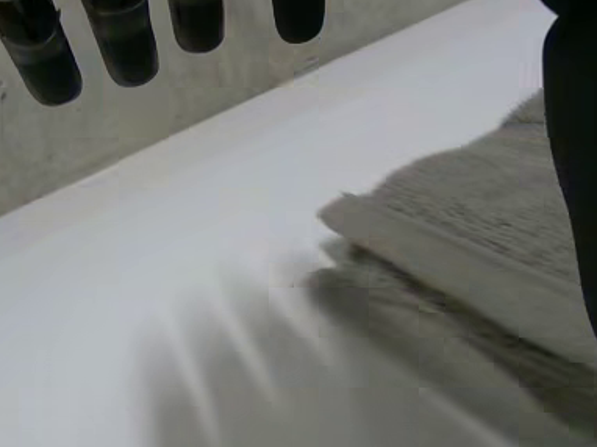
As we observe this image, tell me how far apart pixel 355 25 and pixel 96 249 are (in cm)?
42.4

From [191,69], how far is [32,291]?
13.38 inches

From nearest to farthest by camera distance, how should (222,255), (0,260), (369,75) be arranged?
(222,255) < (0,260) < (369,75)

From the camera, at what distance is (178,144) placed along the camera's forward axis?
0.606 metres

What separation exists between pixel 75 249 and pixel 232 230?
0.432ft

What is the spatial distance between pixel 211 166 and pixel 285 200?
0.451 feet

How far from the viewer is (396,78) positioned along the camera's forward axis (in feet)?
1.856

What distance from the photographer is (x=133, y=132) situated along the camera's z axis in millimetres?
651

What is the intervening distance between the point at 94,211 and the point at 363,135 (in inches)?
8.85

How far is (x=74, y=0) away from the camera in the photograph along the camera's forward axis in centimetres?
59.8

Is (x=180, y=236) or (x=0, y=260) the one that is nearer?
(x=180, y=236)

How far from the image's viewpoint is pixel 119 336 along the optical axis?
0.295m

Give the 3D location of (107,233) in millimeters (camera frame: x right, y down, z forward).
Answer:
(-133, 8, 433)

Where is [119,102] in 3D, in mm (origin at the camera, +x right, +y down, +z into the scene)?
(-181, -122, 638)

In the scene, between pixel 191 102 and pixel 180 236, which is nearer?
pixel 180 236

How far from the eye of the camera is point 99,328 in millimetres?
310

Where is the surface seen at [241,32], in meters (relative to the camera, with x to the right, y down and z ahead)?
(-0.059, -0.200, 0.661)

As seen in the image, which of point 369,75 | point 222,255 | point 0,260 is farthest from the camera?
point 369,75

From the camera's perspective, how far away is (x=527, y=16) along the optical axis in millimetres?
615

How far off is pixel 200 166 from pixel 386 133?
15.7cm

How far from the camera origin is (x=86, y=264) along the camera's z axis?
390mm

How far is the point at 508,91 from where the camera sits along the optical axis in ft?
1.509

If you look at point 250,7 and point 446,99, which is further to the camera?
point 250,7
